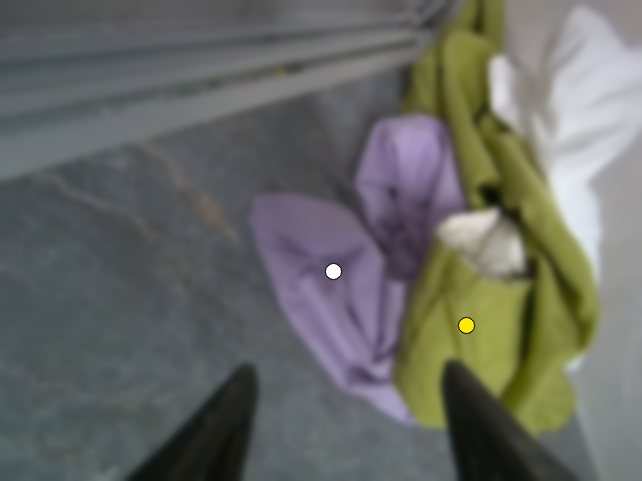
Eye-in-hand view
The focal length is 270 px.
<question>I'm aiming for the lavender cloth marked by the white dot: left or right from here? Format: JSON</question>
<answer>{"result": "left"}</answer>
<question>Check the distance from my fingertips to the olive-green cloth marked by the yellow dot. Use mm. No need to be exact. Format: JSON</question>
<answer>{"result_mm": 89}</answer>
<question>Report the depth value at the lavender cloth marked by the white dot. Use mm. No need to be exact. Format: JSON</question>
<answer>{"result_mm": 182}</answer>
